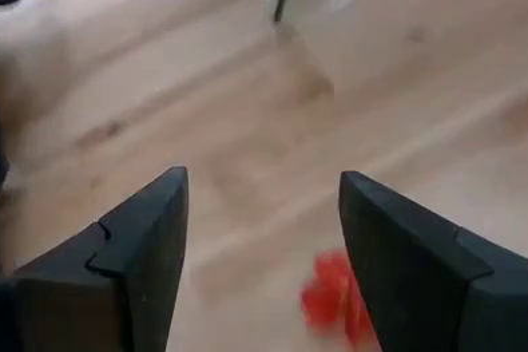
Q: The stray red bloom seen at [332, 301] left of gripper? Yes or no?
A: no
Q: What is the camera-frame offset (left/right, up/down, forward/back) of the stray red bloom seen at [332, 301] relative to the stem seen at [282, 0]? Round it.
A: right by 1 centimeter, then down by 14 centimeters, then back by 7 centimeters
